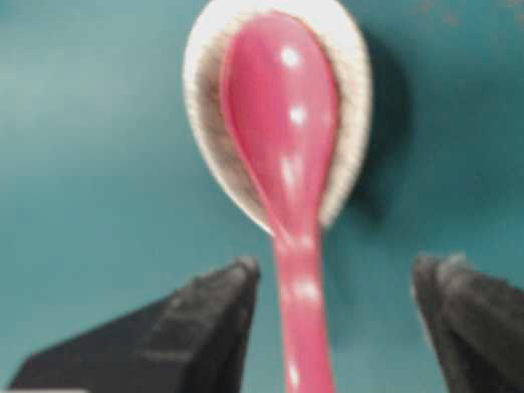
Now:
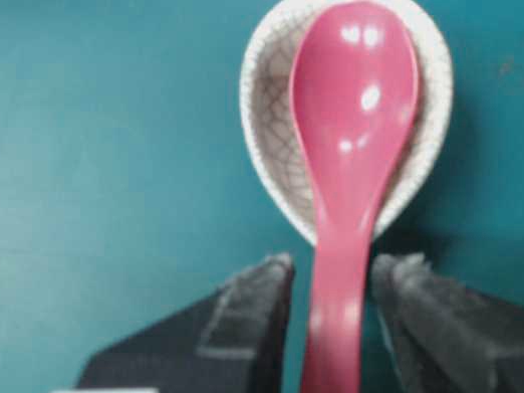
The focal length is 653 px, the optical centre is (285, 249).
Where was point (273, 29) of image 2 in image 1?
[206, 48]
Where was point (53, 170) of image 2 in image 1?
[63, 193]
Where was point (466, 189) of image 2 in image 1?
[405, 142]
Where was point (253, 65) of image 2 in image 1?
[197, 89]
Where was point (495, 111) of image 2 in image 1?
[424, 57]
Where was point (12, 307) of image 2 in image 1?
[67, 313]
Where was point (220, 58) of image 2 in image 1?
[171, 55]
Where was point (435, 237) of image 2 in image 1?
[383, 193]
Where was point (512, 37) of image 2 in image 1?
out of view
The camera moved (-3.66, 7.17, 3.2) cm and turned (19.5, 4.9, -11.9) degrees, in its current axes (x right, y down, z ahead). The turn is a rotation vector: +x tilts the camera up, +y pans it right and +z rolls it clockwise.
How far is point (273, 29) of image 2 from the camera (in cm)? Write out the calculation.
Same point in image 1: (206, 48)
Lens distortion: small
With the camera's turn undone = (206, 48) rotated by (-19.5, -4.9, 11.9) degrees = (173, 257)
Shift in y = 257 - 29 = 228 px
Pixels from centre = 257 - 249 = 8 px
Depth = (focal length * move down - pixels from centre * move ahead) / shift = (653 * 7.17 - 8 * 3.2) / 228 = (4682.01 - 25.6) / 228 = 4656.41 / 228 = 20.4 cm
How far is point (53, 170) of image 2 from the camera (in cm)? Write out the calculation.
Same point in image 1: (63, 193)
Lens distortion: small
With the camera's turn undone = (63, 193) rotated by (-19.5, -4.9, 11.9) degrees = (-12, 365)
Shift in y = 365 - 170 = 195 px
Pixels from centre = 365 - 249 = 116 px
Depth = (focal length * move down - pixels from centre * move ahead) / shift = (653 * 7.17 - 116 * 3.2) / 195 = (4682.01 - 371.2) / 195 = 4310.81 / 195 = 22.1 cm
